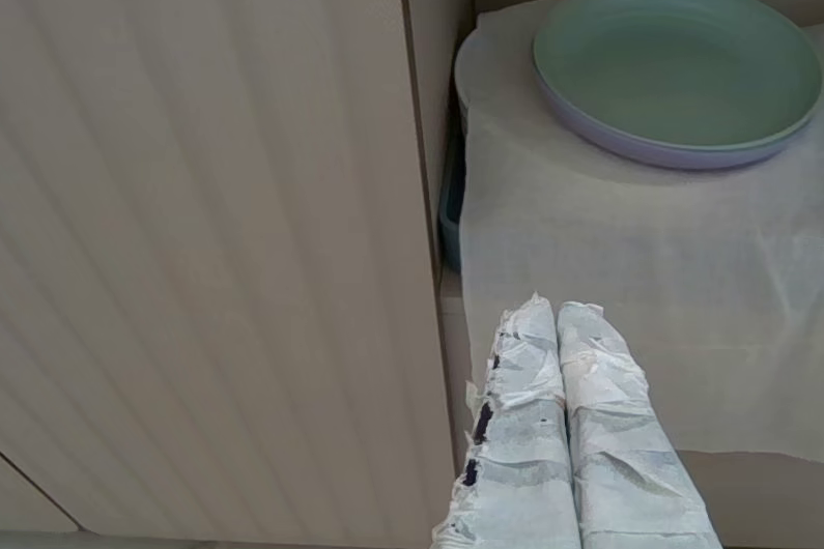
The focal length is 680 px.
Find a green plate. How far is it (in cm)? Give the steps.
Location: (675, 60)
Edge pixels: (537, 67), (821, 67)
Span in the image = 821 − 537 = 284 px
True span ≈ 19.9 cm
Depth = focal length × true span / span in the image = 680 × 19.9 / 284 = 47.6 cm
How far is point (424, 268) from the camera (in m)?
0.40
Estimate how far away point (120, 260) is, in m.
0.40
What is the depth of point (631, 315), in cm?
43.7
